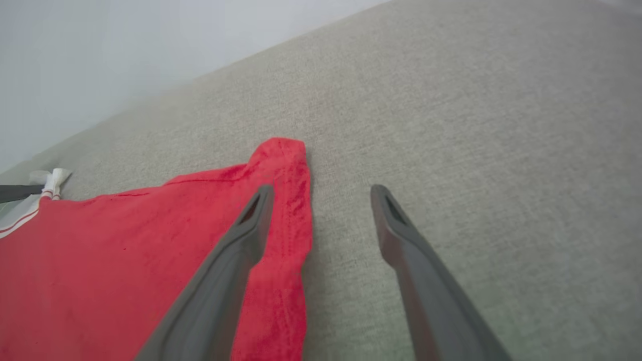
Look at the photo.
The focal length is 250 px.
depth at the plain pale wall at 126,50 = 46.7 cm.
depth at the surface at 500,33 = 20.3 cm.
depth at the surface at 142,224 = 18.2 cm.
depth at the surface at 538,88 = 15.9 cm.
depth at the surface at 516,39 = 19.2 cm.
